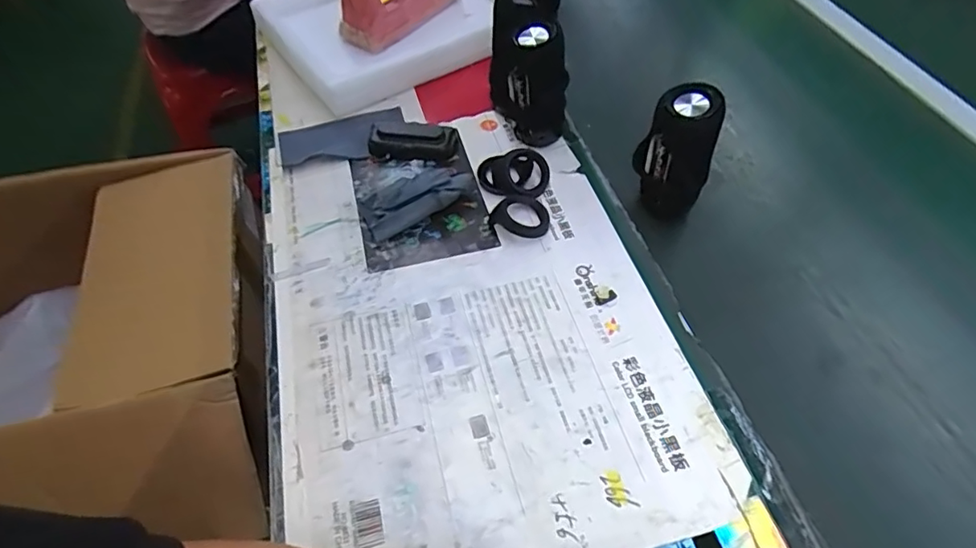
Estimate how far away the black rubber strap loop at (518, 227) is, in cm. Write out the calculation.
Opposite edges: (489, 217), (549, 217)
Actual span ≈ 6.7 cm
Span in pixels = 549 − 489 = 60 px
Focal length ≈ 550 px
Depth = focal length × actual span ÷ span in pixels = 550 × 6.7 ÷ 60 = 61.4 cm
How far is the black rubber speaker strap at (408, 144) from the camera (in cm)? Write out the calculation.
Opposite edges: (368, 140), (458, 143)
Actual span ≈ 11.2 cm
Span in pixels = √((458 − 368)² + (143 − 140)²) = 90 px
Depth = focal length × actual span ÷ span in pixels = 550 × 11.2 ÷ 90 = 68.4 cm
